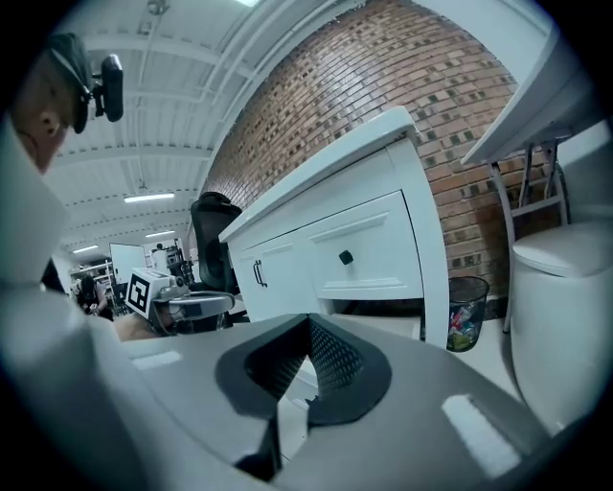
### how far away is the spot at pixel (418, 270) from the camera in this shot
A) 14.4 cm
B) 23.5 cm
B

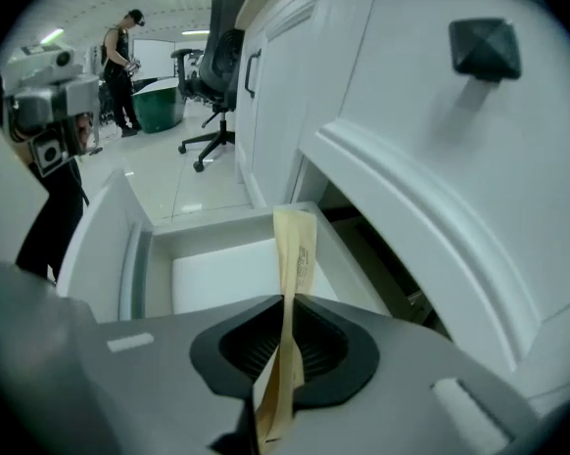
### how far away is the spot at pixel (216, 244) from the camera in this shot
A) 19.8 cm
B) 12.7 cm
A

